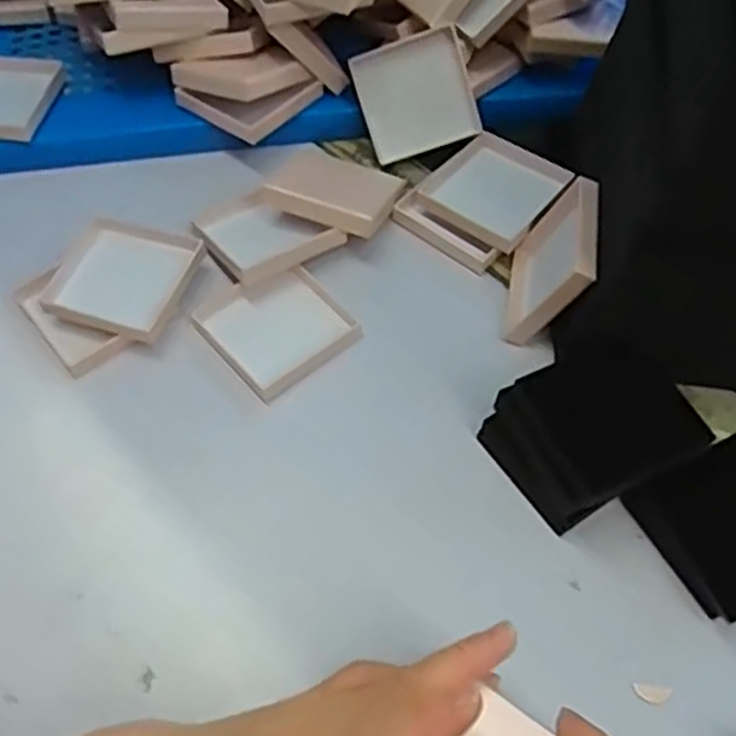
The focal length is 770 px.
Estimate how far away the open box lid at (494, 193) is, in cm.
51.3
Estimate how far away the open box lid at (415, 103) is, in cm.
54.4
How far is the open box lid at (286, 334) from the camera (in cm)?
47.5
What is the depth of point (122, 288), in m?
0.472
